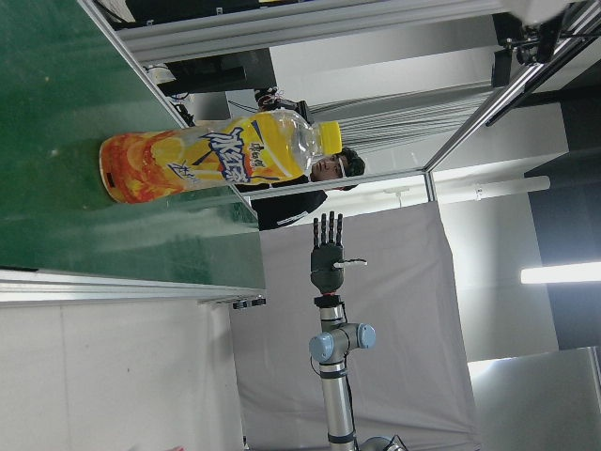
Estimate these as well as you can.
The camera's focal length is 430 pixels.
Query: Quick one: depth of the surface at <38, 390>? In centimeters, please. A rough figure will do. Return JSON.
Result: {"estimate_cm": 57}
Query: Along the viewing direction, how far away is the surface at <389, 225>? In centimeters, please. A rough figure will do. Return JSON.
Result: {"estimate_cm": 182}
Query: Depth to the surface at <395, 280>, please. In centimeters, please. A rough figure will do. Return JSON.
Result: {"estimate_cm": 178}
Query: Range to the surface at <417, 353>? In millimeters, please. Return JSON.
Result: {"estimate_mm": 1730}
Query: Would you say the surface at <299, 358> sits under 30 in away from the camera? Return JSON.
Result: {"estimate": false}
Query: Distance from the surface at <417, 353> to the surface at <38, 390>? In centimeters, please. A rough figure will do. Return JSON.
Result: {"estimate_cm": 144}
